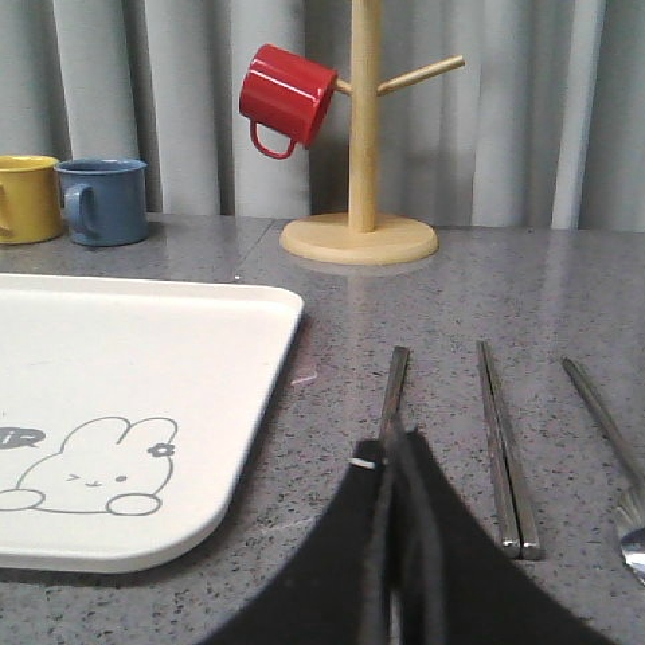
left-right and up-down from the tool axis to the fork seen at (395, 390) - right 0.3cm, down 9.5cm
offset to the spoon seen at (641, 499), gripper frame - right 10.3cm, down 9.9cm, forward 13.2cm
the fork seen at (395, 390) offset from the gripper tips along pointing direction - 21.7cm
